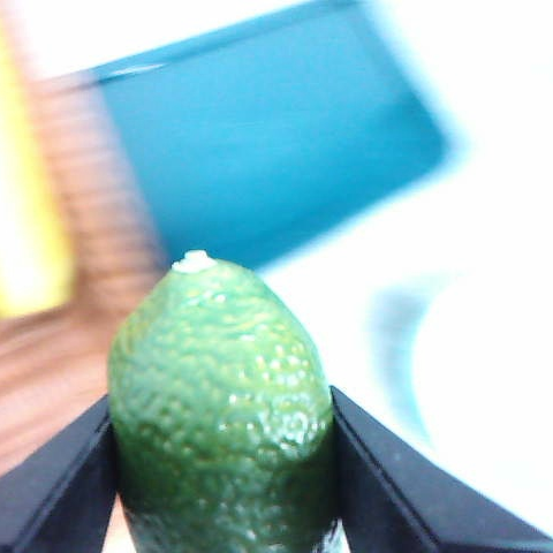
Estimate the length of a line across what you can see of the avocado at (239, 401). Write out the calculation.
Physical size ≈ 4.6 cm
Opposite edges: (110, 405), (331, 399)
Size in the image = √((331 - 110)² + (405 - 399)²) = 221 px
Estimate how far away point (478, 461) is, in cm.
31.9
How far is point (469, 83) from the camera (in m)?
0.397
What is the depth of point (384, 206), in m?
0.352
